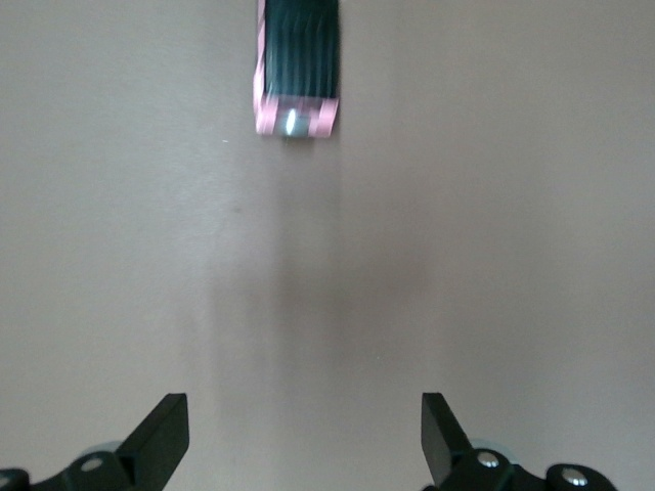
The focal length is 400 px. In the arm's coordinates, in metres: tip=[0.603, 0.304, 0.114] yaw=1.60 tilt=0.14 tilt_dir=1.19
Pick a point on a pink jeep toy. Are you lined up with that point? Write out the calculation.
Pink jeep toy: at (298, 67)
Where the gripper would land: (294, 314)
Offset right in the image ≈ 0.008 m
Offset up in the image ≈ 0.163 m
Image right, in the arm's axes = (cos(yaw), sin(yaw)) = (cos(1.60), sin(1.60)) = (-0.029, 1.000)
Image up, in the arm's axes = (-sin(yaw), cos(yaw)) = (-1.000, -0.029)
Move = offset right × image right + offset up × image up = 0.008 × (-0.029, 1.000) + 0.163 × (-1.000, -0.029) = (-0.163, 0.003) m
New position = tip + move = (0.603, 0.304) + (-0.163, 0.003) = (0.440, 0.307) m
Length of the move = √((-0.163)² + 0.003²) = 0.163 m
Lined up (within 0.02 m)? 0.163 ≥ 0.02, so no
